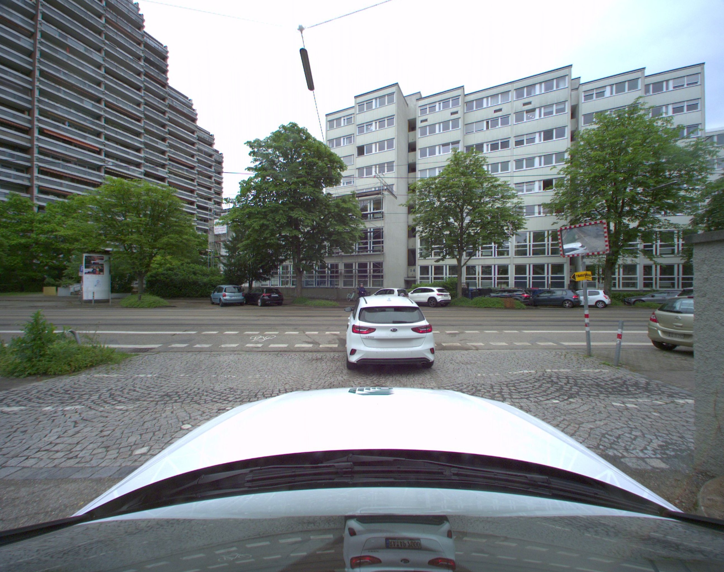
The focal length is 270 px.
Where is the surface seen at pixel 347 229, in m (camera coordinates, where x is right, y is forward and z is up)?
(-1.53, 21.51, 4.30)

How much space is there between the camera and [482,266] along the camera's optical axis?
3782 centimetres

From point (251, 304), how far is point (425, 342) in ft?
64.8

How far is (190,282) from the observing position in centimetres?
2652

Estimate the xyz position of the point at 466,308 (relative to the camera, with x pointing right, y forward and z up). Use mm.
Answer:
(7357, 20063, -1731)

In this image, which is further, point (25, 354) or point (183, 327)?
point (183, 327)

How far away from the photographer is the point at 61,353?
5.20 meters

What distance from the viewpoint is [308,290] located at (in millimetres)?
31489

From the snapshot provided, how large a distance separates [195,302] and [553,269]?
39838mm

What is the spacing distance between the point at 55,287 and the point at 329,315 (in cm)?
3588

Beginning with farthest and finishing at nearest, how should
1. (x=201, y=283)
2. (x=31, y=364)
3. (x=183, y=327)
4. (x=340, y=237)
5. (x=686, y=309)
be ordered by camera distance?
(x=201, y=283), (x=340, y=237), (x=183, y=327), (x=31, y=364), (x=686, y=309)

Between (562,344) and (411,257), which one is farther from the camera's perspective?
(411,257)

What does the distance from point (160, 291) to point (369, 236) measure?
21.5 metres

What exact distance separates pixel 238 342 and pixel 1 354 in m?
4.50

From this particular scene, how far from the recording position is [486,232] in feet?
77.6

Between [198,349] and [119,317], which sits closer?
[198,349]

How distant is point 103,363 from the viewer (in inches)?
224

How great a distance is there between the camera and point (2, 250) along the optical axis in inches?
1017

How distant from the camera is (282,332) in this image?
935 cm

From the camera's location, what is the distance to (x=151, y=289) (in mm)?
26269

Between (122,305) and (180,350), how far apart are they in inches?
715

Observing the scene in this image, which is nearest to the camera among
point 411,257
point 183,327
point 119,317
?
point 183,327

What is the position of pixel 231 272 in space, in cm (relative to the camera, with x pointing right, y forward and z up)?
(-1330, 2668, 117)
